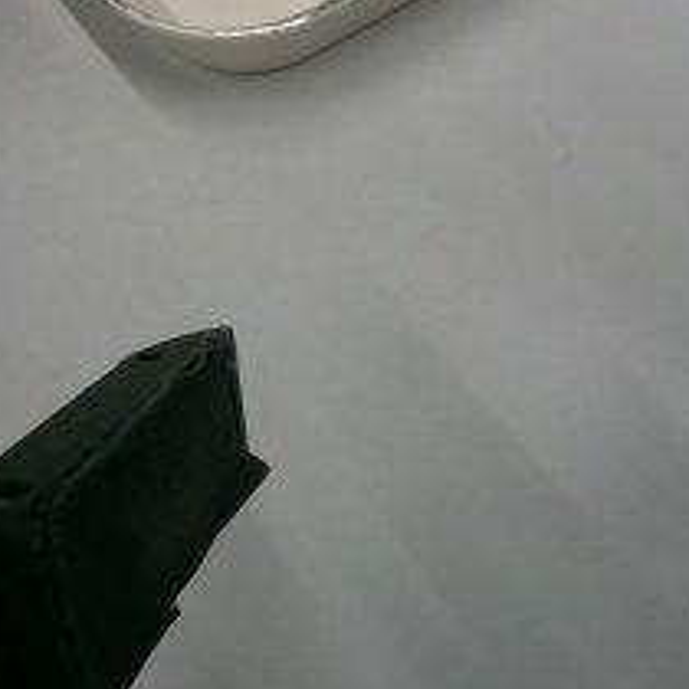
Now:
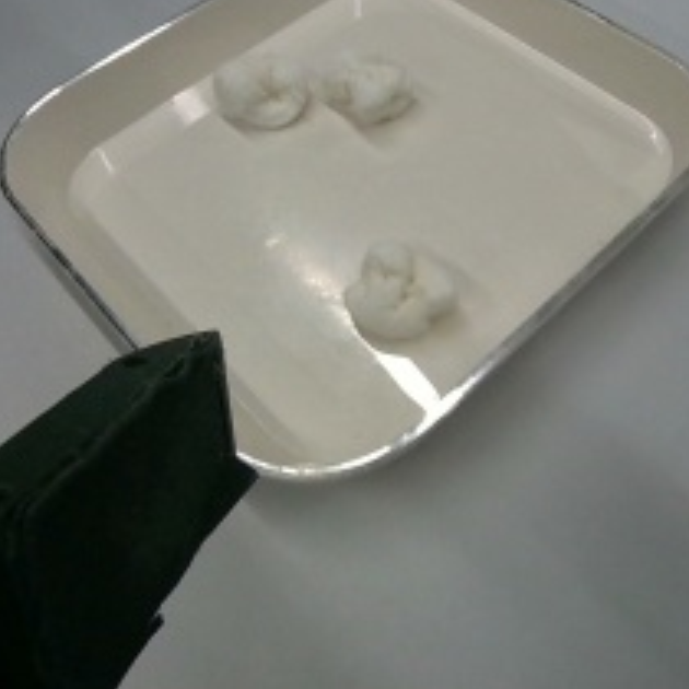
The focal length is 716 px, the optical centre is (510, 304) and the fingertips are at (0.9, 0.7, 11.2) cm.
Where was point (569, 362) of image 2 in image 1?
[472, 16]
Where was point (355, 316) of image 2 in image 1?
out of view
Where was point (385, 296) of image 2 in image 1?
out of view
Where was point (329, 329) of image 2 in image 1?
out of view
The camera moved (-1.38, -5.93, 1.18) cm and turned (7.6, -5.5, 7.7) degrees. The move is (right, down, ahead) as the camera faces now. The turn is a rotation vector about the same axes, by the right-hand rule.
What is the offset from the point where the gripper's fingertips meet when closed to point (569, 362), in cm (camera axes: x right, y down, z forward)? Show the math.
Match in image 1: (472, 16)
Lens distortion: small
Corrected for the turn = (472, 16) rotated by (-7.6, 5.5, -7.7) degrees = (510, 124)
Parallax in y = 124 - 362 = -238 px
Pixels from centre = 124 - 304 = -180 px
Depth = (focal length × move down - pixels from centre × move ahead) / parallax = (716 × (-5.93) - (-180) × 1.18) / (-238) = (-4245.88 - (-212.4)) / (-238) = -4033.48 / (-238) = 16.9 cm
Right of the camera = (x - centre x) × depth / focal length = (569 - 510) × 16.9 / 716 = 1.4 cm
Down from the camera = (y - centre y) × depth / focal length = (362 - 304) × 16.9 / 716 = 1.4 cm
From the fingertips = (right, down, depth) - fingertips = (1.4, 1.4, 16.9) - (0.9, 0.7, 11.2) = (0.5, 0.7, 5.7) cm
Between the fingers? no
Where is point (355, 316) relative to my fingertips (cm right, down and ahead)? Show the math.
Match in image 1: out of view, so can't triangulate
Depth by eye ≈ 16.8 cm
Right of the camera = (x - centre x) × depth / focal length = (355 - 510) × 16.8 / 716 = -3.6 cm
Down from the camera = (y - centre y) × depth / focal length = (316 - 304) × 16.8 / 716 = 0.3 cm
From the fingertips = (right, down, depth) - fingertips = (-3.6, 0.3, 16.8) - (0.9, 0.7, 11.2) = (-4.5, -0.4, 5.6) cm
Between the fingers? no
